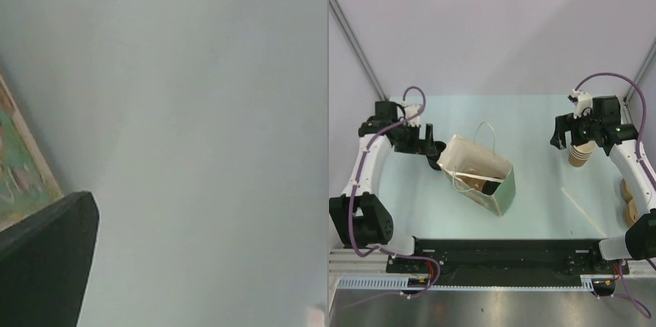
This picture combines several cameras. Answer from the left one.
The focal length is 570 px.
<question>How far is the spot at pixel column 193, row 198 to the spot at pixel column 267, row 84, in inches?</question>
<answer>Somewhere around 3.8 inches.</answer>
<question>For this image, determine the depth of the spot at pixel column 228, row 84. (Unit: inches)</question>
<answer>The depth is 15.6 inches.</answer>
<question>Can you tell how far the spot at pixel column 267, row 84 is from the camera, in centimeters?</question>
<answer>Depth: 38.8 centimeters.</answer>
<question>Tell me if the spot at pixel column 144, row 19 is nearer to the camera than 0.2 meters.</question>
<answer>no</answer>
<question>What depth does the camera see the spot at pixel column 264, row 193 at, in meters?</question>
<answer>Estimated at 0.388 meters.</answer>
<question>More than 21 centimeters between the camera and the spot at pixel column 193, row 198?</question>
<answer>yes</answer>
